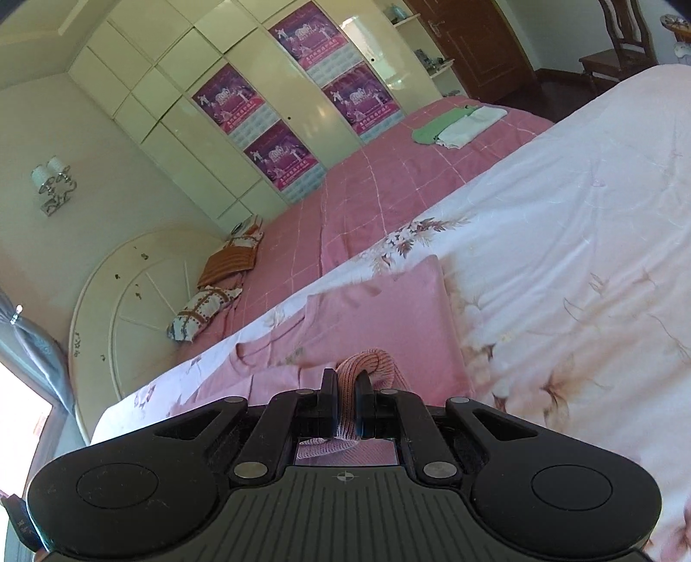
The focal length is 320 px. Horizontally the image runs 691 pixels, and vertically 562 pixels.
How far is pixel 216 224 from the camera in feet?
8.16

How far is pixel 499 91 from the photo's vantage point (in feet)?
7.40

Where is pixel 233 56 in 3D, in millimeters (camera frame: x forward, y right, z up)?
(1683, -790, 1702)

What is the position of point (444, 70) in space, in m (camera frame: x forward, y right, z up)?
(1.977, 0.768, 1.801)

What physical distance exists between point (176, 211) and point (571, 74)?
3.48 meters

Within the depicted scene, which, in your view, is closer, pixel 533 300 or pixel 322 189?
pixel 533 300

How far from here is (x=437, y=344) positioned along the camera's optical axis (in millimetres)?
286

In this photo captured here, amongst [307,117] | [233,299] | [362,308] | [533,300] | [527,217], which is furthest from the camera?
[307,117]

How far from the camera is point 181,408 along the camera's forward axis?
1.769 ft

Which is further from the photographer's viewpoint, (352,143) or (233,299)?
(352,143)

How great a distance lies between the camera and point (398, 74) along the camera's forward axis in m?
1.88

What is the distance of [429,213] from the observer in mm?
436

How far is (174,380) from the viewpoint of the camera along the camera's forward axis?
635mm

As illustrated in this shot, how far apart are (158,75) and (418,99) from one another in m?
1.96

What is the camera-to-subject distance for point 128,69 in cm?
153.5

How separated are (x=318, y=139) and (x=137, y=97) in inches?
59.06

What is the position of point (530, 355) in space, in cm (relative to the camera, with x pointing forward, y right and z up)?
(22.5, 14.7, -4.4)

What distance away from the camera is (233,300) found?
1548mm

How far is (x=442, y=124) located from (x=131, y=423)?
1.58 meters

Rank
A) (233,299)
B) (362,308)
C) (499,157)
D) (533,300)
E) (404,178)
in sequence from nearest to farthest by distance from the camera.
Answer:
(533,300), (362,308), (499,157), (404,178), (233,299)

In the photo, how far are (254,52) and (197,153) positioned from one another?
0.88 meters

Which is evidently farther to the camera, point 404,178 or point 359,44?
point 359,44

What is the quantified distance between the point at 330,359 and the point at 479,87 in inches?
116.93
